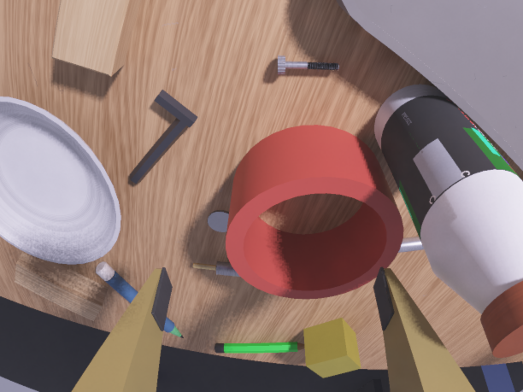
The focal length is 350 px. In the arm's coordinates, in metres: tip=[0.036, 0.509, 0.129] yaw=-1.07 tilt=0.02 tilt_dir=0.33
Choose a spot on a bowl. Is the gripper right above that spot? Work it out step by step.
Bowl: at (34, 181)
Where the gripper would land: (272, 170)
Offset right in the picture ~ -0.166 m
Offset up in the picture ~ -0.004 m
Picture right, in the arm's axes = (cos(yaw), sin(yaw)) = (cos(-1.07), sin(-1.07)) = (0.480, -0.877)
Picture up, in the arm's axes = (-sin(yaw), cos(yaw)) = (0.877, 0.480)
Move = offset right * picture right + offset up * picture up = -0.166 * (0.480, -0.877) + (-0.004) * (0.877, 0.480) = (-0.083, 0.144) m
Target = tip + move = (0.036, 0.509) + (-0.083, 0.144) = (-0.047, 0.653) m
Distance to move = sqrt((-0.083)**2 + 0.144**2) = 0.166 m
Lined up (within 0.02 m)? 0.166 >= 0.02, so no
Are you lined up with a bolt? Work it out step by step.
Bolt: at (303, 65)
Where the gripper would land: (272, 170)
Offset right in the picture ~ 0.015 m
Offset up in the picture ~ 0.067 m
Picture right, in the arm's axes = (cos(yaw), sin(yaw)) = (cos(-1.07), sin(-1.07)) = (0.480, -0.877)
Picture up, in the arm's axes = (-sin(yaw), cos(yaw)) = (0.877, 0.480)
Move = offset right * picture right + offset up * picture up = 0.015 * (0.480, -0.877) + 0.067 * (0.877, 0.480) = (0.066, 0.019) m
Target = tip + move = (0.036, 0.509) + (0.066, 0.019) = (0.102, 0.528) m
Distance to move = sqrt(0.066**2 + 0.019**2) = 0.069 m
Lined up (within 0.02 m)? 0.069 >= 0.02, so no
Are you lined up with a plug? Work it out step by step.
Plug: at (220, 268)
Where the gripper would land: (272, 170)
Offset right in the picture ~ -0.038 m
Offset up in the picture ~ -0.082 m
Picture right, in the arm's axes = (cos(yaw), sin(yaw)) = (cos(-1.07), sin(-1.07)) = (0.480, -0.877)
Picture up, in the arm's axes = (-sin(yaw), cos(yaw)) = (0.877, 0.480)
Move = offset right * picture right + offset up * picture up = -0.038 * (0.480, -0.877) + (-0.082) * (0.877, 0.480) = (-0.090, -0.006) m
Target = tip + move = (0.036, 0.509) + (-0.090, -0.006) = (-0.054, 0.503) m
Distance to move = sqrt((-0.090)**2 + (-0.006)**2) = 0.090 m
Lined up (within 0.02 m)? 0.090 >= 0.02, so no
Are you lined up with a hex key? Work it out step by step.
Hex key: at (167, 137)
Where the gripper would land: (272, 170)
Offset right in the picture ~ -0.058 m
Offset up in the picture ~ 0.028 m
Picture right, in the arm's axes = (cos(yaw), sin(yaw)) = (cos(-1.07), sin(-1.07)) = (0.480, -0.877)
Picture up, in the arm's axes = (-sin(yaw), cos(yaw)) = (0.877, 0.480)
Move = offset right * picture right + offset up * picture up = -0.058 * (0.480, -0.877) + 0.028 * (0.877, 0.480) = (-0.003, 0.064) m
Target = tip + move = (0.036, 0.509) + (-0.003, 0.064) = (0.033, 0.573) m
Distance to move = sqrt((-0.003)**2 + 0.064**2) = 0.064 m
Lined up (within 0.02 m)? 0.064 >= 0.02, so no
